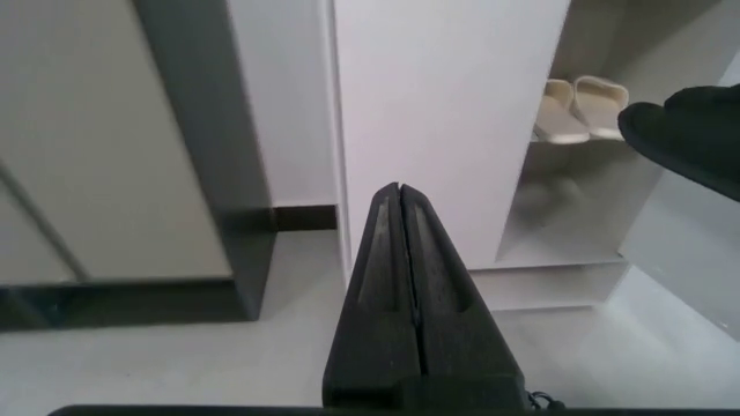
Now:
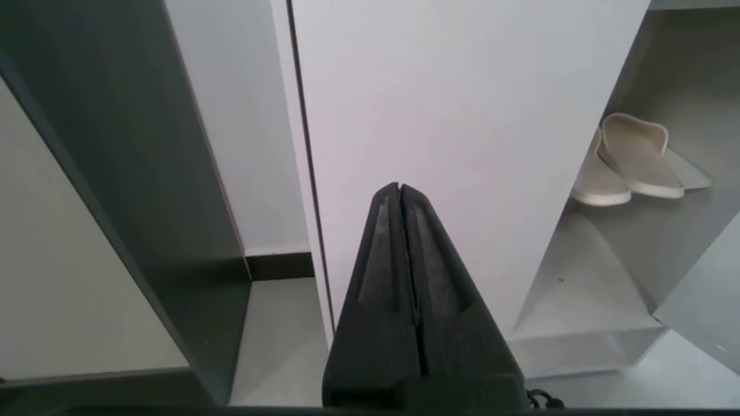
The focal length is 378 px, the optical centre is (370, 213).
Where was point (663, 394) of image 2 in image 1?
[630, 327]
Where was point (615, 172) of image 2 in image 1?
[582, 123]
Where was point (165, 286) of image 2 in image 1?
[218, 203]
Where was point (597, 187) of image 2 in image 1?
[563, 131]
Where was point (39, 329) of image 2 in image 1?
[122, 234]
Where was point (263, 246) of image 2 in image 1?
[290, 199]
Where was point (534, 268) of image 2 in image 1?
[511, 196]
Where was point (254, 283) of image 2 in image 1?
[279, 233]
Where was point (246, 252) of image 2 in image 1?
[274, 203]
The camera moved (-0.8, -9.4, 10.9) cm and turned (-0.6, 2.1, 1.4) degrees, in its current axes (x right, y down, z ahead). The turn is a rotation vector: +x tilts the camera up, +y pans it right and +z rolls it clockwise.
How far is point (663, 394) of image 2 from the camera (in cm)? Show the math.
Same point in image 1: (630, 327)
Lens distortion: small
With the camera's turn undone = (630, 327) rotated by (0.6, -2.1, -1.4) degrees = (612, 314)
Disparity in y = 314 - 394 = -80 px
Pixels from centre = 314 - 213 = 101 px
Depth = (focal length * move down - pixels from centre * move ahead) / disparity = (378 * (-9.4) - 101 * 10.9) / (-80) = (-3553.2 - 1100.9) / (-80) = -4654.1 / (-80) = 58.2 cm
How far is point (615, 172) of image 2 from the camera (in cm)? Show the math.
Same point in image 1: (582, 123)
Lens distortion: small
With the camera's turn undone = (582, 123) rotated by (0.6, -2.1, -1.4) degrees = (562, 116)
Disparity in y = 116 - 172 = -56 px
Pixels from centre = 116 - 213 = -97 px
Depth = (focal length * move down - pixels from centre * move ahead) / disparity = (378 * (-9.4) - (-97) * 10.9) / (-56) = (-3553.2 - (-1057.3)) / (-56) = -2495.9 / (-56) = 44.6 cm
